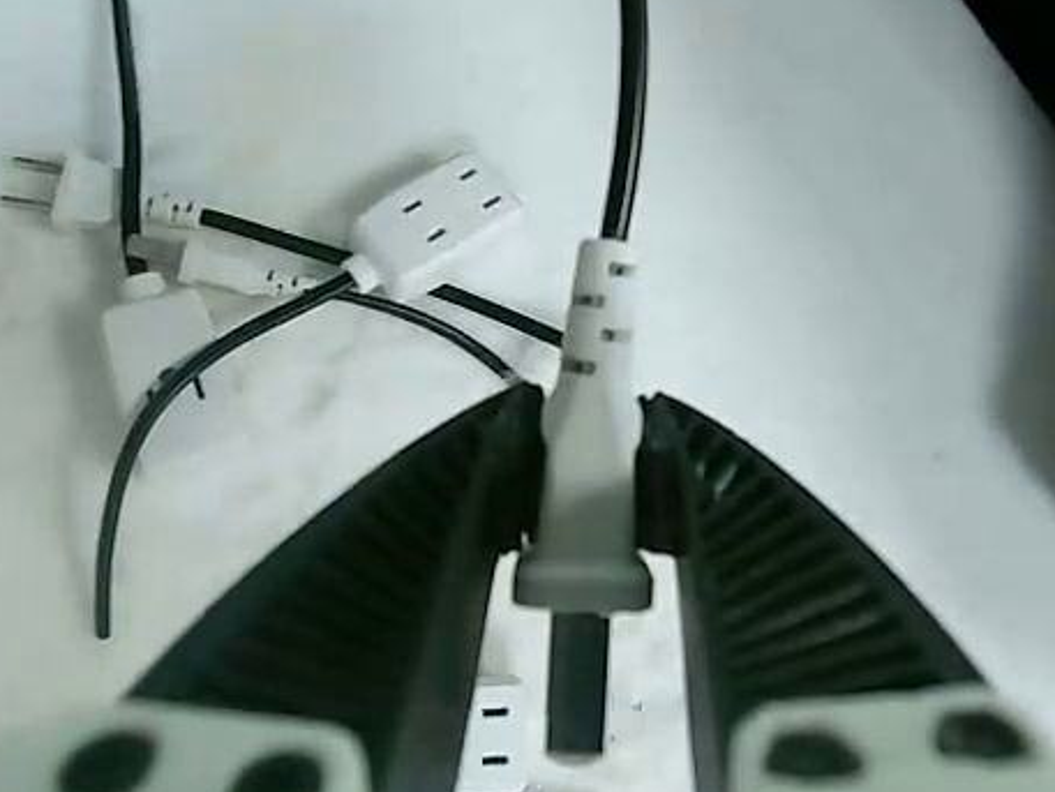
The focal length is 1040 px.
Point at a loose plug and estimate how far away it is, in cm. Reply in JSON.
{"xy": [56, 192], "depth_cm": 30.5}
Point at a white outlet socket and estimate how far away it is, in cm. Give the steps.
Position in the image: (439, 225)
Endpoints: (356, 282), (496, 177)
Apparent span = √((496 − 356)² + (282 − 177)²) = 175 px
Real span ≈ 5.7 cm
Distance = focal length × real span / apparent span = 1040 × 5.7 / 175 = 33.9 cm
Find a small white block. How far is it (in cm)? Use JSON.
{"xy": [153, 345], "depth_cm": 30.0}
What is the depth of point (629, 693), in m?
0.313
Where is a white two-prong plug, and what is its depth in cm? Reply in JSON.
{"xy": [578, 488], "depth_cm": 12.2}
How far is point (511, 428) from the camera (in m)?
0.122
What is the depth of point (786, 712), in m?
0.078
